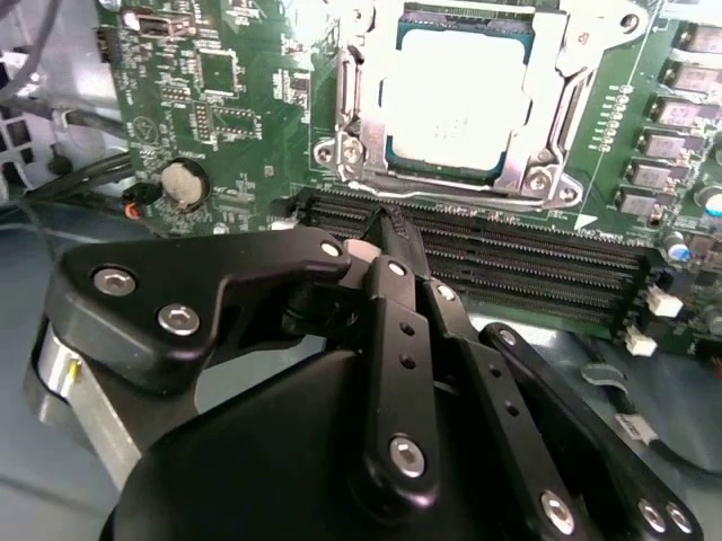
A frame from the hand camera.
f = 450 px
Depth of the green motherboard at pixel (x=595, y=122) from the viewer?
About 15.0 centimeters
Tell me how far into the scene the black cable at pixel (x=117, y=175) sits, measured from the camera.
About 22.8 centimeters
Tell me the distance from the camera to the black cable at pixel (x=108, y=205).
About 24.9 centimeters
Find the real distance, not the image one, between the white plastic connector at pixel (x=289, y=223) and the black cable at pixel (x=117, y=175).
About 10.9 centimeters
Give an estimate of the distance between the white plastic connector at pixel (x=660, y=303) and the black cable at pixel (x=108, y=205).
About 26.9 centimeters
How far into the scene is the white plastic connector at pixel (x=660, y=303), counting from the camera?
About 15.8 centimeters
